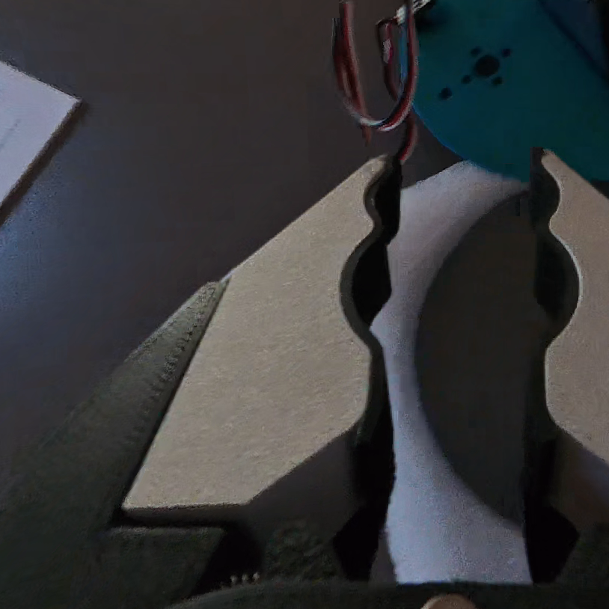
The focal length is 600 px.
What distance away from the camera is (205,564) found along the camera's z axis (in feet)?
0.224

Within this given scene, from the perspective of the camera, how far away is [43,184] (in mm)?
268

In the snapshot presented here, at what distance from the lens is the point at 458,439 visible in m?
0.160

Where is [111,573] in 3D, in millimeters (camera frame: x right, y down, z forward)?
(-17, 25, 70)

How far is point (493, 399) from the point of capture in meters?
0.157

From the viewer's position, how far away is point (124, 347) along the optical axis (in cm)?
22.5

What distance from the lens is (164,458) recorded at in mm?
79

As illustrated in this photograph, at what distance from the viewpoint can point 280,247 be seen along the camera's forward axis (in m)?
0.106

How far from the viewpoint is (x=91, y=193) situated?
9.96 inches

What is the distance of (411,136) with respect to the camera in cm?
18.6
